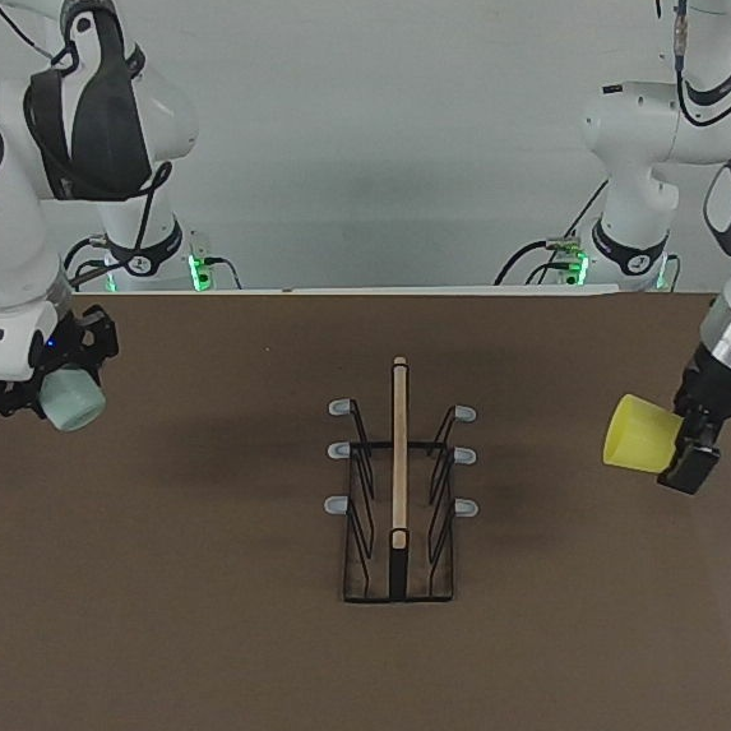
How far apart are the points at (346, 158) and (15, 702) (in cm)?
132.5
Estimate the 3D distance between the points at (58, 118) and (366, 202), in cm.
130.0
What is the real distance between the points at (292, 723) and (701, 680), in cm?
46.3
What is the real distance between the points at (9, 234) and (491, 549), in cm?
64.6
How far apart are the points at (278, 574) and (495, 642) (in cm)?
27.4
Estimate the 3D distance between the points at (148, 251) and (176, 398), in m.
0.31
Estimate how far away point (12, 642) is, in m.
0.90
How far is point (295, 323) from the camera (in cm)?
120.7
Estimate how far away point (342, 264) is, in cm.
201.8
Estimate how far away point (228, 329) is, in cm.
119.9
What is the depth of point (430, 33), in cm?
154.1
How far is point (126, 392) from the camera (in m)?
1.12
